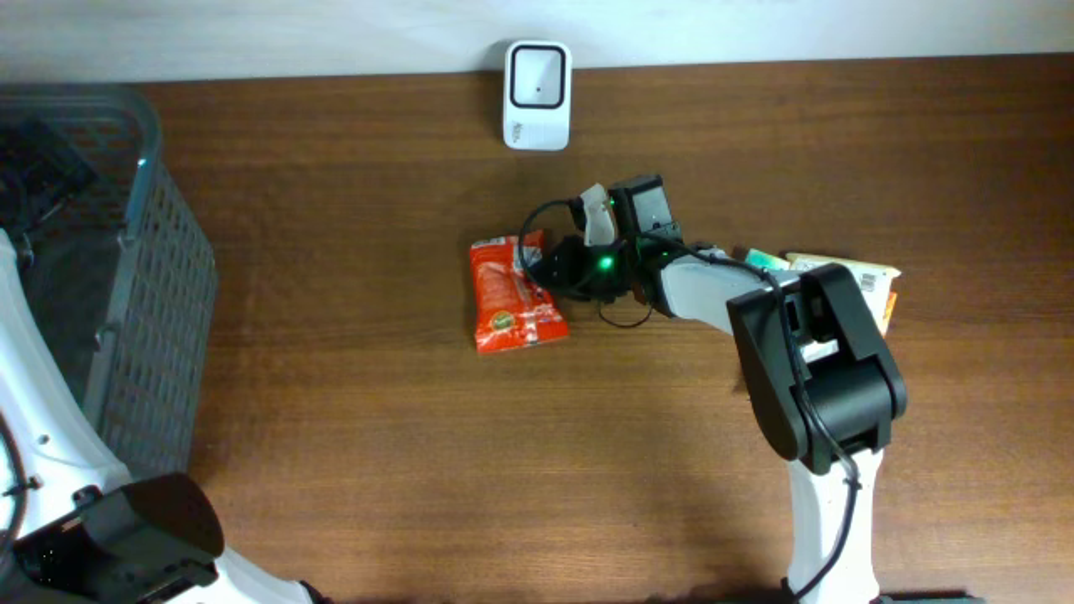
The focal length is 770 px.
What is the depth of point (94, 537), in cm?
40.5
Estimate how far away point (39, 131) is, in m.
0.620
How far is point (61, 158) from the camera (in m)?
0.621
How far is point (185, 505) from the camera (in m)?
0.478
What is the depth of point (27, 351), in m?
0.430
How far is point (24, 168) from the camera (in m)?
0.594
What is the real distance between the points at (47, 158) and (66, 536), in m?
0.317
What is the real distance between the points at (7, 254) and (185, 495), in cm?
18.0
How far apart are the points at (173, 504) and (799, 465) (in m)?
0.433
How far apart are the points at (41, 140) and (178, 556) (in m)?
0.377
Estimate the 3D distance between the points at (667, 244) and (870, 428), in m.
0.318
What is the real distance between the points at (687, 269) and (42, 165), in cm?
54.4
